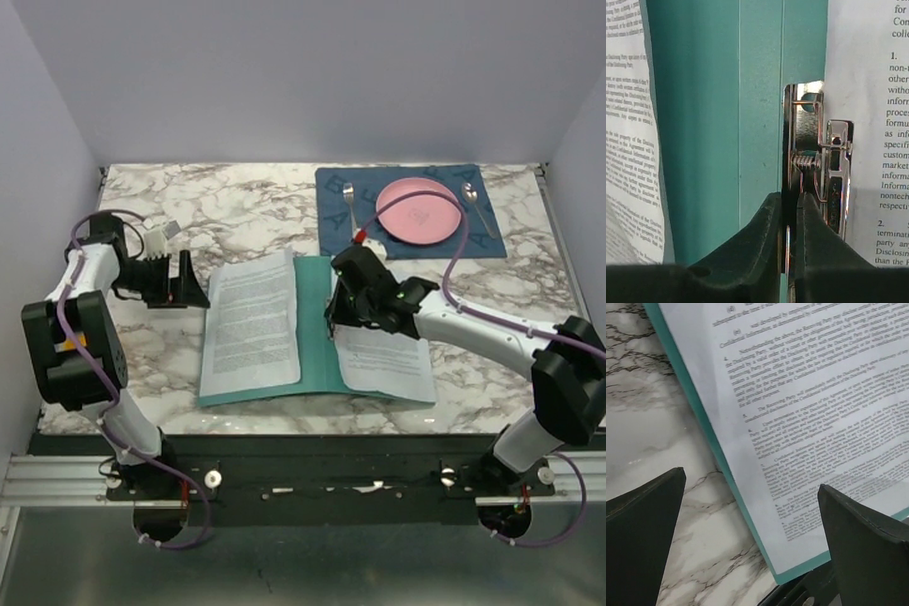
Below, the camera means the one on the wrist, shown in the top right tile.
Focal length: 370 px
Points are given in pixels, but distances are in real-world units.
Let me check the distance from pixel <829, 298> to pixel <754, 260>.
about 5.3 cm
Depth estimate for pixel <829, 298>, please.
about 3.3 cm
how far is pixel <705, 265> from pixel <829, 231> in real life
about 3.7 cm
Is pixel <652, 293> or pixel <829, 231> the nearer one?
pixel <652, 293>
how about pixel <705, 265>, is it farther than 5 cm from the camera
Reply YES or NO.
YES
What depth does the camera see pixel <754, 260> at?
about 8.4 cm
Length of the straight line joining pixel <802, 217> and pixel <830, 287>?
about 8.4 cm
